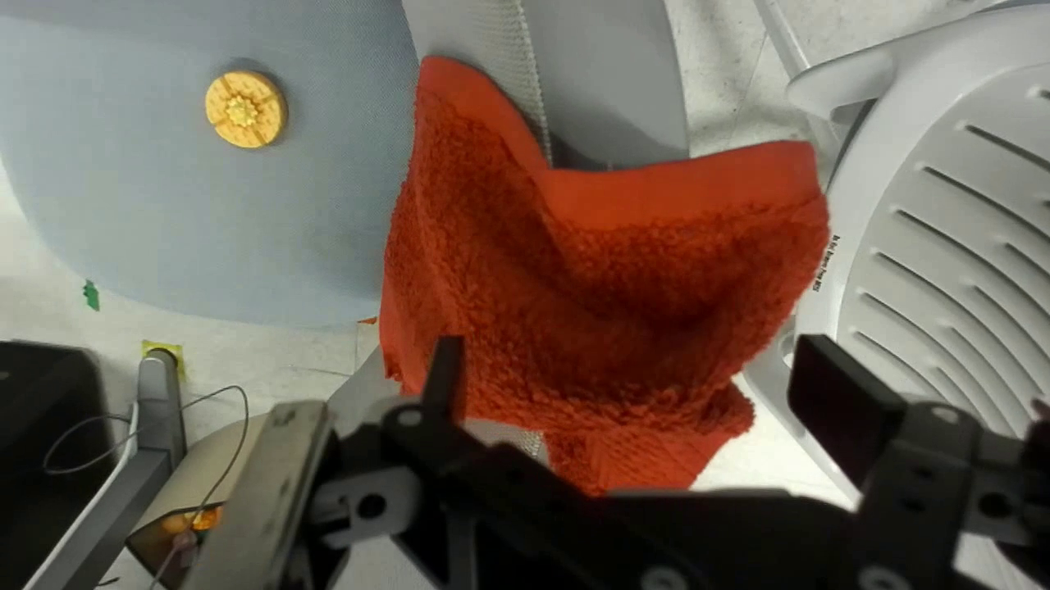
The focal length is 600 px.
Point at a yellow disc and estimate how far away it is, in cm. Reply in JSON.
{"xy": [244, 109], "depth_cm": 58.7}
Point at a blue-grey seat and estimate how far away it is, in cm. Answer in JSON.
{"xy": [271, 245], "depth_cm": 67.2}
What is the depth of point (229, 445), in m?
1.277
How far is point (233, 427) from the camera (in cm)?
134.1
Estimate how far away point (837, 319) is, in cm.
53.6
